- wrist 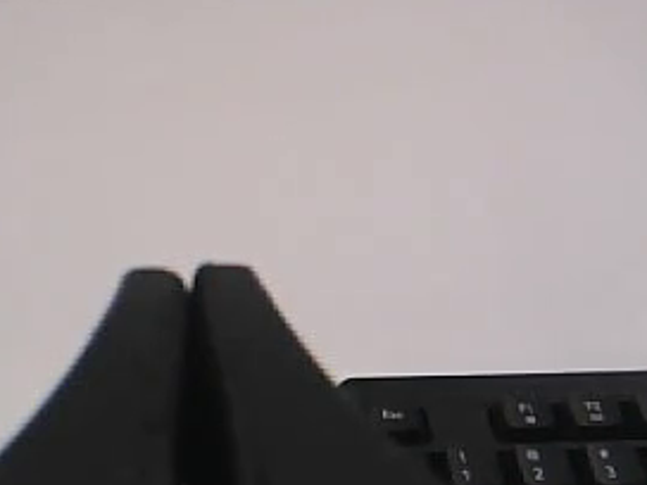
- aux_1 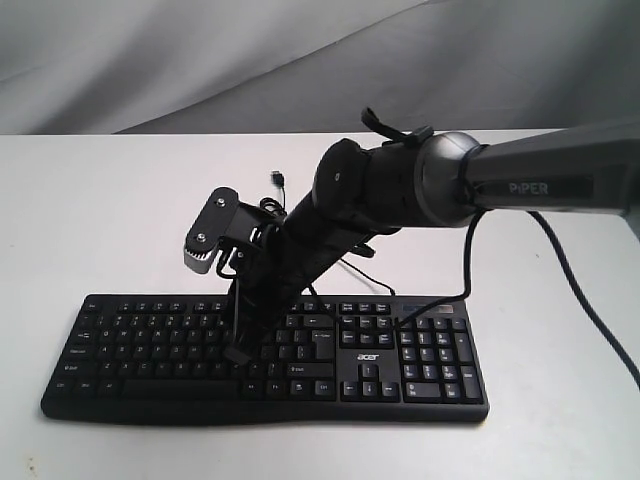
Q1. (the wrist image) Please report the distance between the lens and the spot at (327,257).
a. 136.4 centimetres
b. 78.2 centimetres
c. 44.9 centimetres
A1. c. 44.9 centimetres

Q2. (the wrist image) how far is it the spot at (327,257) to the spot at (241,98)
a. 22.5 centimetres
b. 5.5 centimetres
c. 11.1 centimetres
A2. c. 11.1 centimetres

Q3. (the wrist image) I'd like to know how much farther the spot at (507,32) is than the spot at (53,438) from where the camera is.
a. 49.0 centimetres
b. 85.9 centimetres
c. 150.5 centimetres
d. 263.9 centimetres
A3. a. 49.0 centimetres

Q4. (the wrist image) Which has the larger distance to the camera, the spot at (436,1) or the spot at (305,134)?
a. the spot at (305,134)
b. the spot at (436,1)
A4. b. the spot at (436,1)

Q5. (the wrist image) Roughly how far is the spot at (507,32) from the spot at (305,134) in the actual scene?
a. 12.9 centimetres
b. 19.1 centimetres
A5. a. 12.9 centimetres

